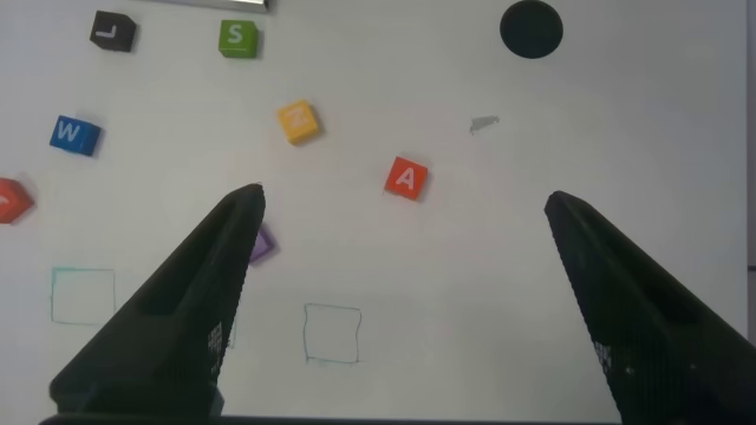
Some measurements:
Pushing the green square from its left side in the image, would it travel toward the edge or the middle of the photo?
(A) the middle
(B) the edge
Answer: (A)
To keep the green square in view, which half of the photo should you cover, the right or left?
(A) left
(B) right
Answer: (B)
